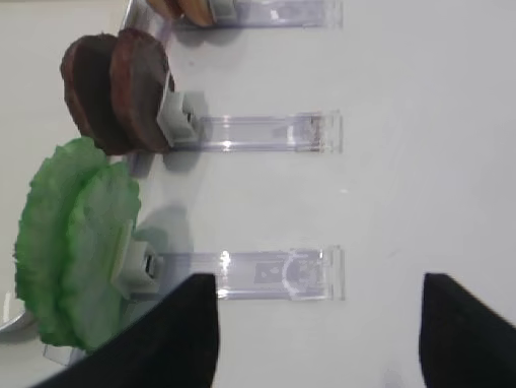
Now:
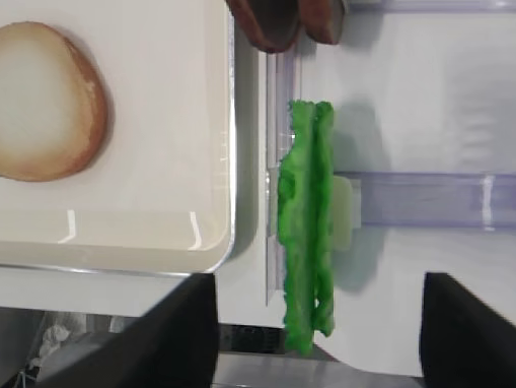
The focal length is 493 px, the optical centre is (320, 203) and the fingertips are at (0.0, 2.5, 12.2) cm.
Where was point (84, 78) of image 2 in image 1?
out of view
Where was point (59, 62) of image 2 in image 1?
out of view
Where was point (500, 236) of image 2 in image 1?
[280, 305]
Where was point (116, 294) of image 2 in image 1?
out of view
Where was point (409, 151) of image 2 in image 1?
[210, 241]
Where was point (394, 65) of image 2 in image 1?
[204, 182]
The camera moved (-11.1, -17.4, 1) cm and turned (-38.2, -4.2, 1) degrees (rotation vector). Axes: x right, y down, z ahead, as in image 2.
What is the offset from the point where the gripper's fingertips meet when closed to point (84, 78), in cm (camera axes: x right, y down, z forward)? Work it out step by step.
Match in image 1: out of view, so can't triangulate
Depth by eye: about 29.9 cm
Right of the camera: about -14.1 cm
Down from the camera: about -7.5 cm
From the fingertips = (right, down, depth) - fingertips = (-14.1, -7.5, 29.9) - (0.0, 2.5, 12.2) = (-14.1, -10.0, 17.7) cm
If I closed now, would that point be between the fingertips? no
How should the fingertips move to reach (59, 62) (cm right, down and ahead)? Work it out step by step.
Match in image 1: out of view, so can't triangulate
Depth by eye: about 29.8 cm
Right of the camera: about -15.6 cm
Down from the camera: about -8.4 cm
From the fingertips = (right, down, depth) - fingertips = (-15.6, -8.4, 29.8) - (0.0, 2.5, 12.2) = (-15.6, -10.9, 17.6) cm
If I closed now, would that point be between the fingertips? no
